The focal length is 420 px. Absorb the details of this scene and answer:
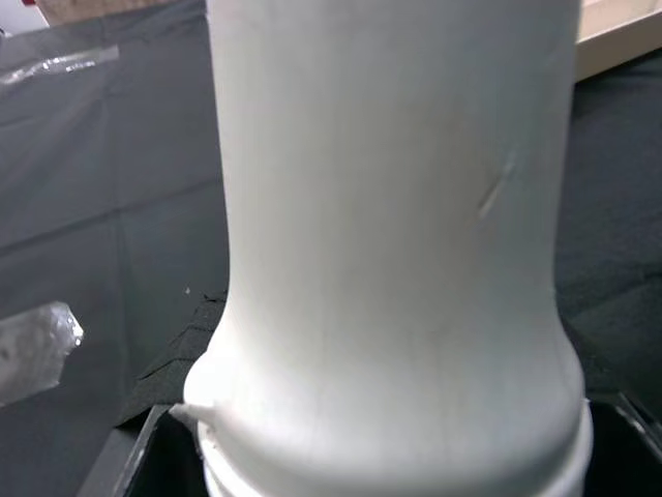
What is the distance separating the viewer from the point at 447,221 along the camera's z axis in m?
0.076

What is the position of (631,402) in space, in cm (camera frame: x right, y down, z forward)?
(4.4, 2.3, 6.3)

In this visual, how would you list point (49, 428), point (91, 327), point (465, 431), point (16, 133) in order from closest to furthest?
point (465, 431)
point (49, 428)
point (91, 327)
point (16, 133)

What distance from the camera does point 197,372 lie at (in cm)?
6.9

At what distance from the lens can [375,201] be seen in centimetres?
7.8

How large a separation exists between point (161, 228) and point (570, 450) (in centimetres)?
26.1

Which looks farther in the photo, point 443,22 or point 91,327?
point 91,327

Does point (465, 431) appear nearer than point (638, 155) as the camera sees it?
Yes

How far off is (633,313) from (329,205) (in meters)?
0.172

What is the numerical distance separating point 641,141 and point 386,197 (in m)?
0.272

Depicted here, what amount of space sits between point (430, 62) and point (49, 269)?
279 millimetres

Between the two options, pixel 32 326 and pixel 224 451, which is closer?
pixel 224 451

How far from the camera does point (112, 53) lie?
534mm

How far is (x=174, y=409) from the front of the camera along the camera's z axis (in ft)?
0.204

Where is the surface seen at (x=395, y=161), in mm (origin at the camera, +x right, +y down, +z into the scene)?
(11, -16, 76)

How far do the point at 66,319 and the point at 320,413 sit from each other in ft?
0.742

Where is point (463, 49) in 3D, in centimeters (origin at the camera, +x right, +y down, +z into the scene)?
(2.2, -3.3, 7.0)

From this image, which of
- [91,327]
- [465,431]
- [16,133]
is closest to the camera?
[465,431]

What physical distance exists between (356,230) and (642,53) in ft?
1.315

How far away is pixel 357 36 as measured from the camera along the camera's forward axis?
0.235ft

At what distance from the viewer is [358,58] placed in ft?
0.241

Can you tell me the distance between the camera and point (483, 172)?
0.254 feet

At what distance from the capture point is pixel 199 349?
0.237 feet
